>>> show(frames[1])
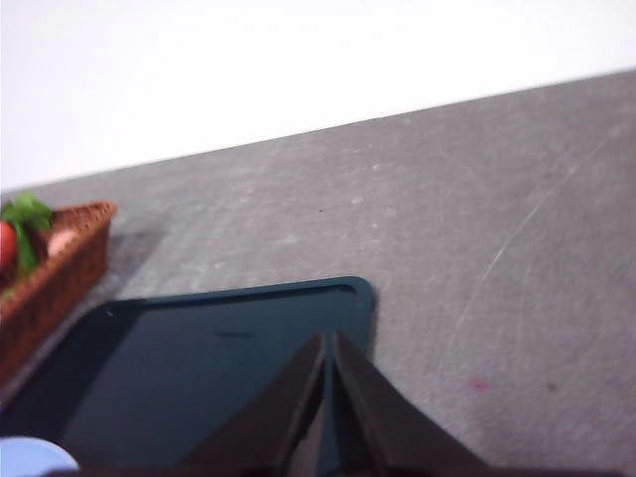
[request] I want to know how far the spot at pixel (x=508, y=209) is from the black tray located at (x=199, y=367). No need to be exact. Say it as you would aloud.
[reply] twenty-nine centimetres
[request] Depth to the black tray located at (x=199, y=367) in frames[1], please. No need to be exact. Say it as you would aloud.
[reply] thirty-two centimetres
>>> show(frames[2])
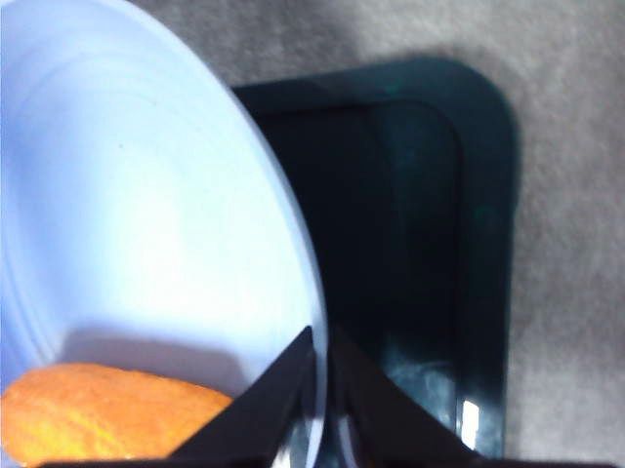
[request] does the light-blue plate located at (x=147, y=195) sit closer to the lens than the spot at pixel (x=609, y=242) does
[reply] no
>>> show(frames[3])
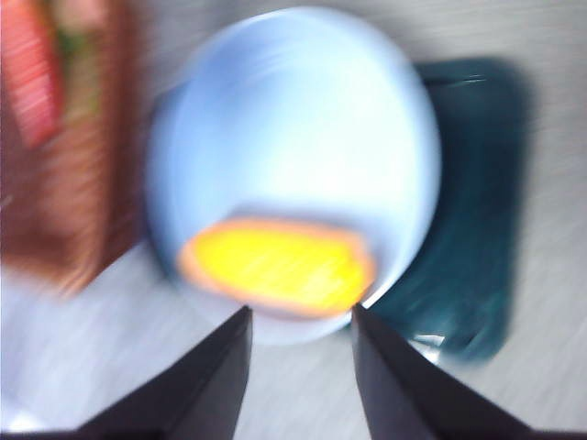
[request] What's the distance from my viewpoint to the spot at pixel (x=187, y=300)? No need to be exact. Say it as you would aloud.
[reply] thirty-four centimetres
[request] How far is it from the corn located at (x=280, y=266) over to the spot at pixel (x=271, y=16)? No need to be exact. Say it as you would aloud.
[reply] eighteen centimetres
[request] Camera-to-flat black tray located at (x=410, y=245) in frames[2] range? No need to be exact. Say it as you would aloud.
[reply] twelve centimetres
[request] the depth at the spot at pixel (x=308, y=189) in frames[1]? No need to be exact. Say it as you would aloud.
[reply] fifty-four centimetres
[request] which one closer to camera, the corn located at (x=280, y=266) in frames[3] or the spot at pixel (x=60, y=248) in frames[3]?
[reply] the corn located at (x=280, y=266) in frames[3]
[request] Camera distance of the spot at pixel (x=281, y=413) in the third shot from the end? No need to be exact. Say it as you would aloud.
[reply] eight centimetres
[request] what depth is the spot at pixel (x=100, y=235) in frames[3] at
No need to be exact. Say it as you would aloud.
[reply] thirty-one centimetres
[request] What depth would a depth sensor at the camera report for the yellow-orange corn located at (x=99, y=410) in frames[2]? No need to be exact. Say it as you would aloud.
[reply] fourteen centimetres
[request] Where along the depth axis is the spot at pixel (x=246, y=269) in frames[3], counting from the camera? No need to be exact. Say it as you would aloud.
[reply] twenty-five centimetres
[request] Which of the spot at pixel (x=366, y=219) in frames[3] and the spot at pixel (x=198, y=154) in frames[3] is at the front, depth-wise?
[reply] the spot at pixel (x=366, y=219) in frames[3]
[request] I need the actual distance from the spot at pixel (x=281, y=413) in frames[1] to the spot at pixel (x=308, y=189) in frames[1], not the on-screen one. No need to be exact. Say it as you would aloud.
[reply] forty-seven centimetres
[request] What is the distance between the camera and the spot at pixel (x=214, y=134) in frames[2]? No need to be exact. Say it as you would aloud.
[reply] thirteen centimetres
